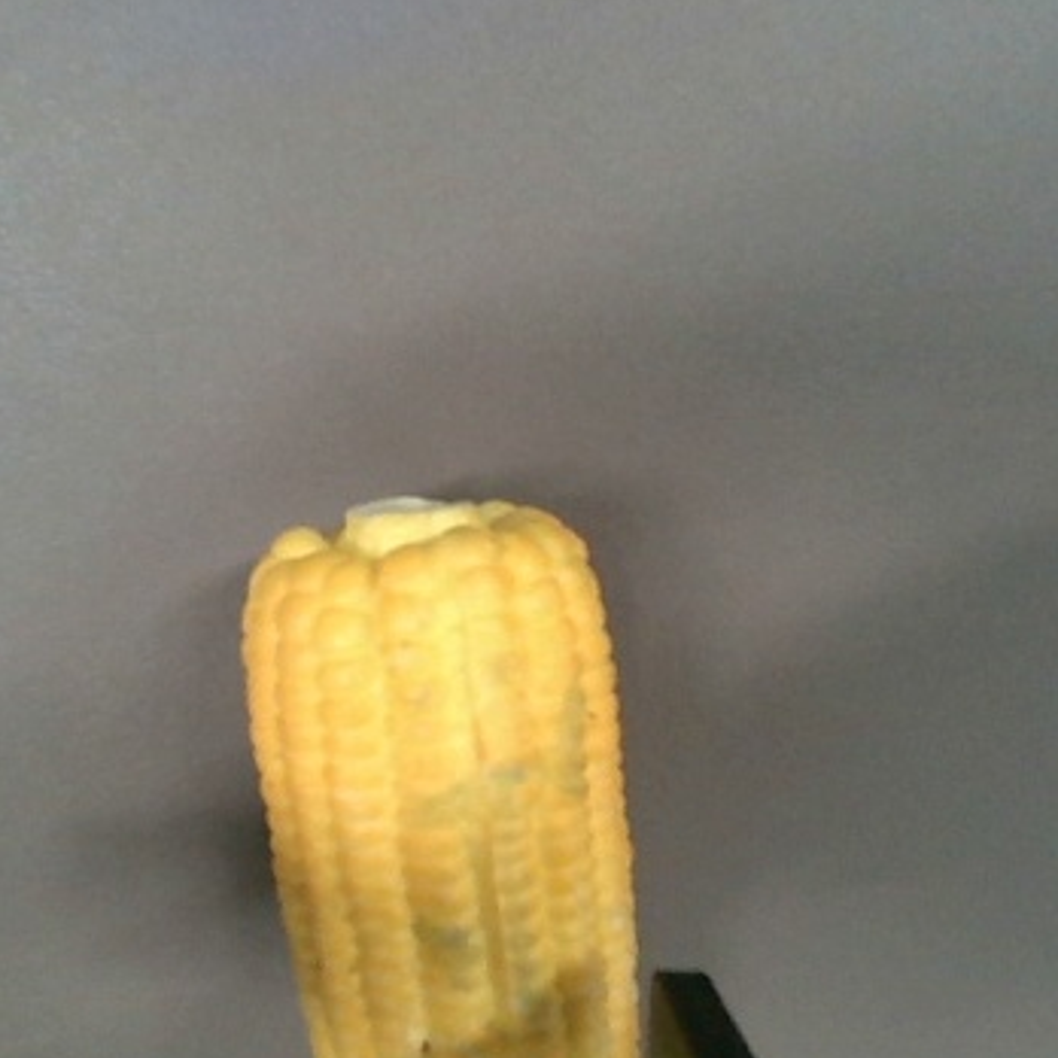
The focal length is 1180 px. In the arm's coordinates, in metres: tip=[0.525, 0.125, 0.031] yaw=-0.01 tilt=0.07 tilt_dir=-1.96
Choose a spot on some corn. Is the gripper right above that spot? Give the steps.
Corn: pixel (451, 871)
Going straight down, the gripper lands at: (313, 998)
Error right in the image ≈ 0.019 m
Error up in the image ≈ 0.023 m
Image right, in the arm's axes = (cos(yaw), sin(yaw)) = (cos(-0.01), sin(-0.01)) = (1.000, -0.010)
Image up, in the arm's axes = (-sin(yaw), cos(yaw)) = (0.010, 1.000)
Move = error right * image right + error up * image up = 0.019 * (1.000, -0.010) + 0.023 * (0.010, 1.000) = (0.019, 0.023) m
New position = tip + move = (0.525, 0.125) + (0.019, 0.023) = (0.544, 0.148) m
Distance to move = sqrt(0.019^2 + 0.023^2) = 0.030 m
Lined up (within 0.02 m)? 0.030 >= 0.02, so no
